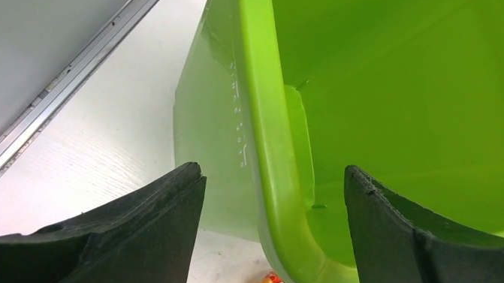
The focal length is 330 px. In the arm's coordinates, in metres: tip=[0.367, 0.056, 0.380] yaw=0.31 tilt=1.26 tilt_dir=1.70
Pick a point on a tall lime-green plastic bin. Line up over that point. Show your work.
Tall lime-green plastic bin: at (367, 64)
Spot straight below the gripper: (271, 169)
Error right in the picture ≈ 0.198 m
Error up in the picture ≈ 0.183 m
Picture right, in the arm's axes = (cos(yaw), sin(yaw)) = (cos(0.31), sin(0.31)) = (0.952, 0.305)
Picture up, in the arm's axes = (-sin(yaw), cos(yaw)) = (-0.305, 0.952)
Move = error right · picture right + error up · picture up = 0.198 · (0.952, 0.305) + 0.183 · (-0.305, 0.952) = (0.133, 0.235) m
New position = tip + move = (0.367, 0.056) + (0.133, 0.235) = (0.500, 0.291) m
Distance to move = √(0.133² + 0.235²) = 0.270 m
Lined up already (within 0.02 m)? 0.270 ≥ 0.02, so no
